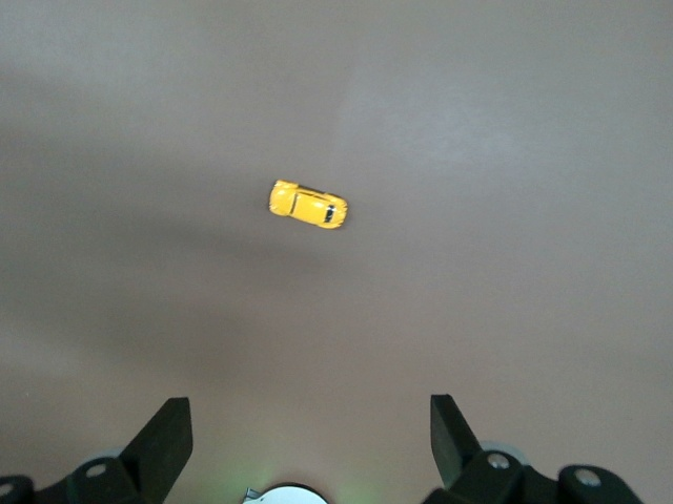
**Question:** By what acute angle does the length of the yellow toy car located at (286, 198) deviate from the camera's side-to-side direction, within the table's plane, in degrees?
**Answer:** Around 16 degrees

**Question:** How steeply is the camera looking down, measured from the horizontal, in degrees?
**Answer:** Around 75 degrees

